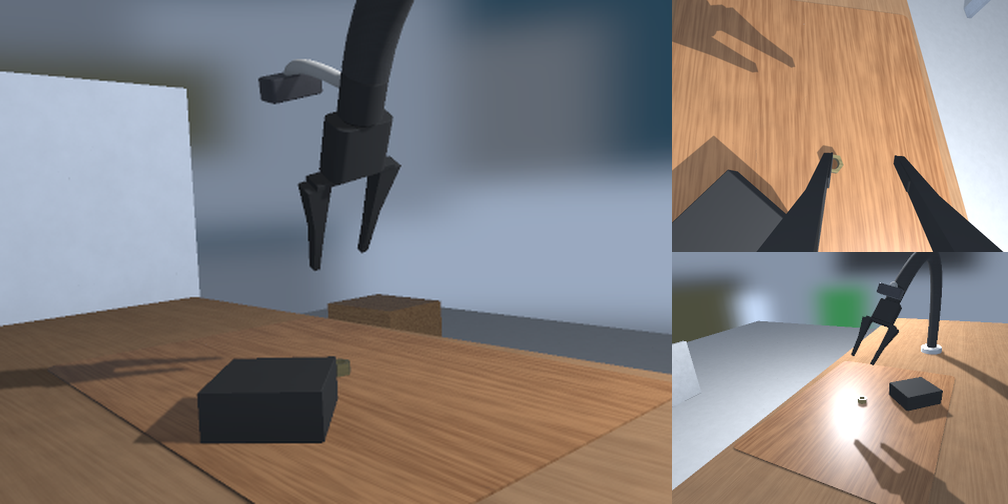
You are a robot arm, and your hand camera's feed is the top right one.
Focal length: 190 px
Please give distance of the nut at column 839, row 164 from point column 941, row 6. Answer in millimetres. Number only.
2265
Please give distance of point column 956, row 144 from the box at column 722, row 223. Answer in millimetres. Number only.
1633
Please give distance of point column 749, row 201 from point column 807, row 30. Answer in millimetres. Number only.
298
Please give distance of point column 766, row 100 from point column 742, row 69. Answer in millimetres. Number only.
64
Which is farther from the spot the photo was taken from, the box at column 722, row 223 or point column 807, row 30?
point column 807, row 30
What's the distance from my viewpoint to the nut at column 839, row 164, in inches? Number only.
11.3
